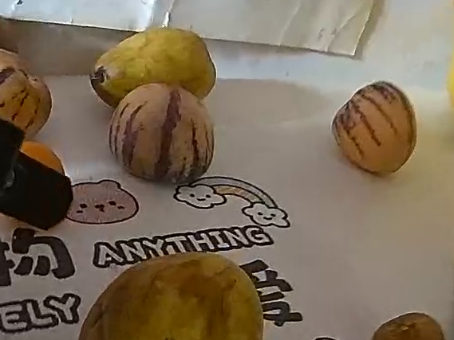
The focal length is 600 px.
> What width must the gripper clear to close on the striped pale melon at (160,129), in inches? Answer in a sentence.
The breadth of the striped pale melon at (160,129) is about 2.0 inches.
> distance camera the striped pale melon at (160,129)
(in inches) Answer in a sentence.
From the viewpoint of this photo, the striped pale melon at (160,129) is 10.8 inches away.
